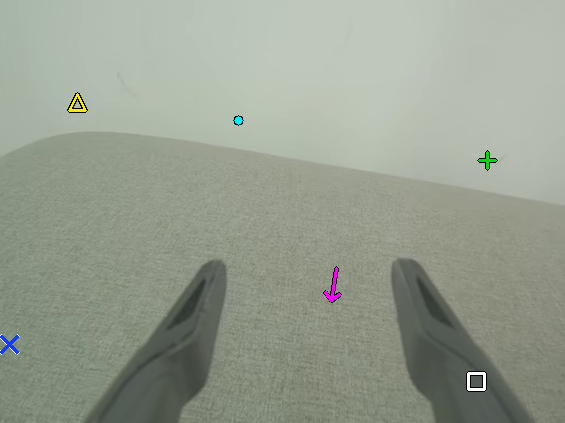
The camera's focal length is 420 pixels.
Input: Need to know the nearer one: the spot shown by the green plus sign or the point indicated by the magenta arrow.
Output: point indicated by the magenta arrow
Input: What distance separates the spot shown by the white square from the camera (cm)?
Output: 6.9
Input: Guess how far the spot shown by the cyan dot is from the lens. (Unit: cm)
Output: 67.8
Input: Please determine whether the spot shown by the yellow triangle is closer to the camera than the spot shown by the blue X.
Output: no
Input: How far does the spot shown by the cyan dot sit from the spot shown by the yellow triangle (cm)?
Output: 25.6
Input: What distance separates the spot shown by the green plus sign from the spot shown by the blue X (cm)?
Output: 66.3
